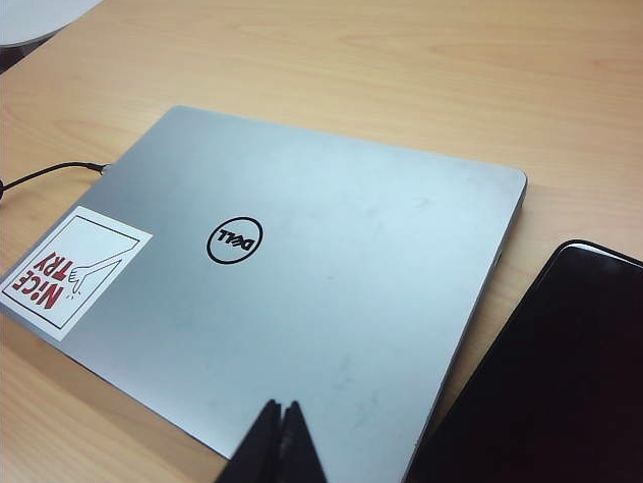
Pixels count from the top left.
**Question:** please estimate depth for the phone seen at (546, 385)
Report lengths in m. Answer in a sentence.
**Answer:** The camera is separated from the phone seen at (546, 385) by 0.220 m.

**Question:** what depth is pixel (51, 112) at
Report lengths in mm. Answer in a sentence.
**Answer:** The range from the camera to pixel (51, 112) is 537 mm.

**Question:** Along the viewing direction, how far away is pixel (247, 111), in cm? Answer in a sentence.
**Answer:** Pixel (247, 111) appears at a camera distance of 44.4 cm.

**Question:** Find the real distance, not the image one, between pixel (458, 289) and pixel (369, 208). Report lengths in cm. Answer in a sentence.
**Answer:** Pixel (369, 208) lies at a distance from pixel (458, 289) of about 8.3 cm.

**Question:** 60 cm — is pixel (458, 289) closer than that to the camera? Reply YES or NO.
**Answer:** YES

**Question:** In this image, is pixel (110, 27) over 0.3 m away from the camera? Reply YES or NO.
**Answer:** YES

